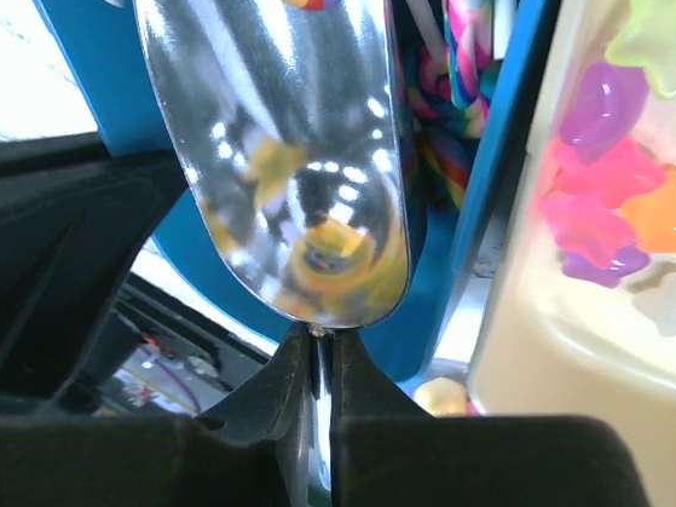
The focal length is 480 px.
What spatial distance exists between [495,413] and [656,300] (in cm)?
5.1

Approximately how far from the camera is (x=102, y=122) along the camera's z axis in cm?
12.3

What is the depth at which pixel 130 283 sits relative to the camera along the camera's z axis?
0.362m

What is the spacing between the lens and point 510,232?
0.423 feet

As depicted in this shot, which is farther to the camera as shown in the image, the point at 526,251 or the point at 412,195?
the point at 526,251

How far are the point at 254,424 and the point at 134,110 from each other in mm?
96

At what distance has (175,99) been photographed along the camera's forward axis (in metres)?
0.103

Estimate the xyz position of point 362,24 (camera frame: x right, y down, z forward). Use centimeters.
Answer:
(0.4, -4.1, 8.5)

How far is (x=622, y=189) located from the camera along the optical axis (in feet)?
0.319

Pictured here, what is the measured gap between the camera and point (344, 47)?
0.293 ft

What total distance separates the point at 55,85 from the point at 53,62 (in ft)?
0.052

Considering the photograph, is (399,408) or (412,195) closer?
(399,408)

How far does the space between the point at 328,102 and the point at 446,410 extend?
5.81 inches

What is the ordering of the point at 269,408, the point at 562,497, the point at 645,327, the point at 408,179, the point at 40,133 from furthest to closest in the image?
the point at 40,133
the point at 645,327
the point at 408,179
the point at 269,408
the point at 562,497

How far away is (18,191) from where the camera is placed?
11.0 cm

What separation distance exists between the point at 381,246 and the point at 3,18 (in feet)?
0.629

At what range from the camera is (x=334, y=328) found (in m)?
0.127

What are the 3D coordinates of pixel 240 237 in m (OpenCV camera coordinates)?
(-0.025, -0.004, 0.122)

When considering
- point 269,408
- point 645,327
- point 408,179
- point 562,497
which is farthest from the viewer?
point 645,327

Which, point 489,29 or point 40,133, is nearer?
point 489,29

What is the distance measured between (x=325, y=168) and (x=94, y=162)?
6.6 centimetres

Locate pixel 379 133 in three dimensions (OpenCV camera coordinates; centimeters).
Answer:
(0.8, -2.4, 9.5)

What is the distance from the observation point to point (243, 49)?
0.315 ft
